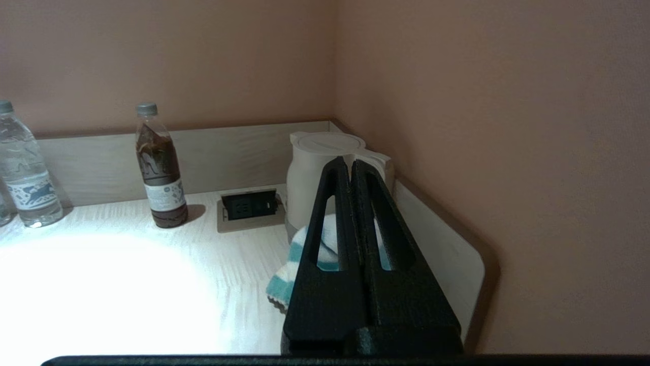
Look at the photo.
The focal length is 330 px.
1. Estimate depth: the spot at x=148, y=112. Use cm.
53.8cm.
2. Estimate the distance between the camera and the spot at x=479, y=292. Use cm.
33.9cm.
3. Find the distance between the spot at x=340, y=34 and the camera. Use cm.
66.6cm.
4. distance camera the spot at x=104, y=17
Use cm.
57.8cm.
